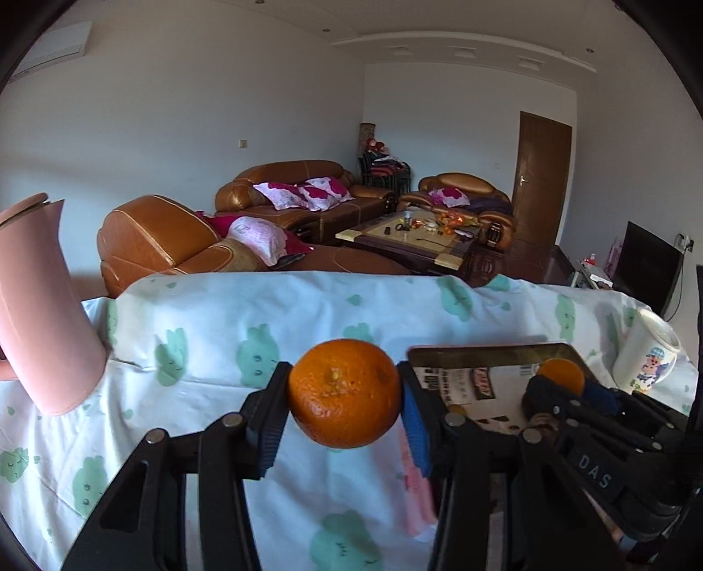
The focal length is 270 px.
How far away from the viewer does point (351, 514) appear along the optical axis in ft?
0.440

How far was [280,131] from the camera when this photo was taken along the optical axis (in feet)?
8.650

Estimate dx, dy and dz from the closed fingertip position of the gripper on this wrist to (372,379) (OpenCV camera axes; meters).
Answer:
(0.011, -0.006, -0.034)

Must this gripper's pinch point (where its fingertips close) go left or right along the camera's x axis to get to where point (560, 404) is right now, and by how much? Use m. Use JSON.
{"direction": "right", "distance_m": 0.126}

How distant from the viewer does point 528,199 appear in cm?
325.5

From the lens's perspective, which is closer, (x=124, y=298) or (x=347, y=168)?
(x=124, y=298)

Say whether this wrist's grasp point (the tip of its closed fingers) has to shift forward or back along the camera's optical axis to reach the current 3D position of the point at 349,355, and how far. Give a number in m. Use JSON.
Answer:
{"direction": "back", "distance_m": 0.028}

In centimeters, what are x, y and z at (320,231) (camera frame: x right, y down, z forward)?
(-19.7, -59.2, 225.8)

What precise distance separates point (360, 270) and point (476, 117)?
3734mm

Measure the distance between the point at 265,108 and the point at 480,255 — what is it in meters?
2.970

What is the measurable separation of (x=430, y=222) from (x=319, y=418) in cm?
211.5

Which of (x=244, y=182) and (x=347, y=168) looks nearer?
(x=244, y=182)

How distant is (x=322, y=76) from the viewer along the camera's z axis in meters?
2.778

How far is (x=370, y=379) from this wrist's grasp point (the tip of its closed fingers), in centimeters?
3.6

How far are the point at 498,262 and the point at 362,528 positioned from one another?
10.576ft

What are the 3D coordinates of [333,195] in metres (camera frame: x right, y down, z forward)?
(-0.111, -1.150, 2.782)

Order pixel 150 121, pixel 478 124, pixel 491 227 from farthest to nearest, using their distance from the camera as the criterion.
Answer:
pixel 478 124 > pixel 491 227 > pixel 150 121

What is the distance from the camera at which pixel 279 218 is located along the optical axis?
6.358ft

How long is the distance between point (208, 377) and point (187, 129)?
249.5cm

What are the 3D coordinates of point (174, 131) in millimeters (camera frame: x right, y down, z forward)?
(-1440, -1447, 1615)

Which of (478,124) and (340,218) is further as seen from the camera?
(478,124)

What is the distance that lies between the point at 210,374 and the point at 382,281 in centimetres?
19.9

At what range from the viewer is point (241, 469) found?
6.3 centimetres

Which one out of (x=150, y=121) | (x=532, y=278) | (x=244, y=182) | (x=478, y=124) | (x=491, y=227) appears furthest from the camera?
(x=478, y=124)

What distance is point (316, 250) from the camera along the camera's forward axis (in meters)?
1.568

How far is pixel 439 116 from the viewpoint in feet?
10.913

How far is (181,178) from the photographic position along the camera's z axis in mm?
1876
